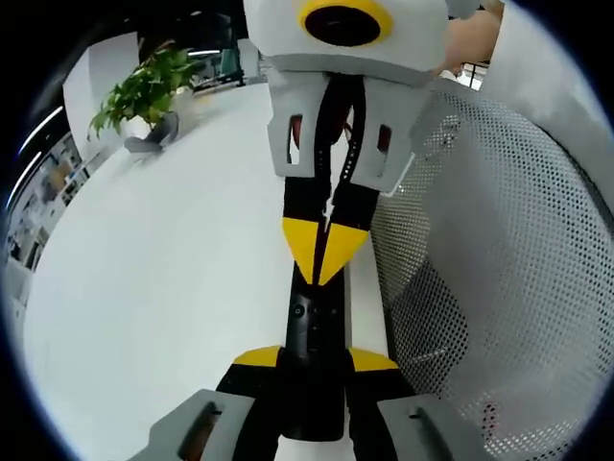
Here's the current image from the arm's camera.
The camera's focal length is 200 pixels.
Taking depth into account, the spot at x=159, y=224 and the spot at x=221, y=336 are 18cm apart.
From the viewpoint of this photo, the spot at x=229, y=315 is 14cm away.
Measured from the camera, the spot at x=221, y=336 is 13cm away.
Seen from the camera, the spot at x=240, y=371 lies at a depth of 7cm.
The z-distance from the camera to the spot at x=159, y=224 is 20cm.
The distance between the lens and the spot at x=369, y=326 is 14cm.
